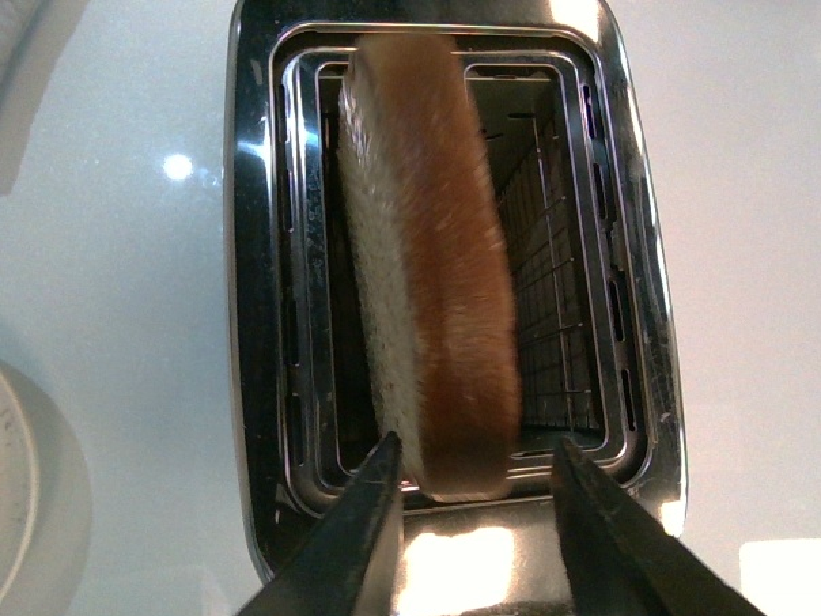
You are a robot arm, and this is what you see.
TCP correction for the bread at 435,272: Left by 0.8 cm, up by 2.6 cm
the toaster at 265,272 forward offset from the fingertips along the tool axis: 8.4 cm
the toaster at 265,272 left/right of gripper: Left
